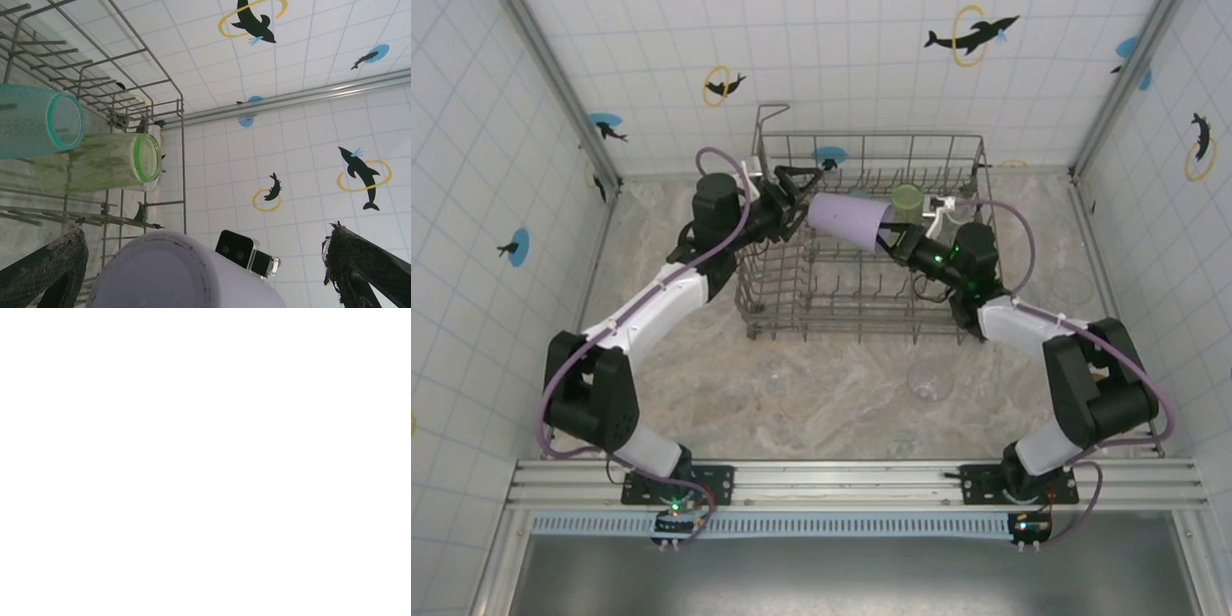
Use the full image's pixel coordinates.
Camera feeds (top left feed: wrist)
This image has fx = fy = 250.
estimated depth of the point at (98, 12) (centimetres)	42.7
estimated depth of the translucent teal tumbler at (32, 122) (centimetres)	21.3
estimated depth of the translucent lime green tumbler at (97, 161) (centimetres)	29.4
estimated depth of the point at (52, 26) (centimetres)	43.4
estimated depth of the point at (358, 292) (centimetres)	8.0
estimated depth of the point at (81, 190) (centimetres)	32.3
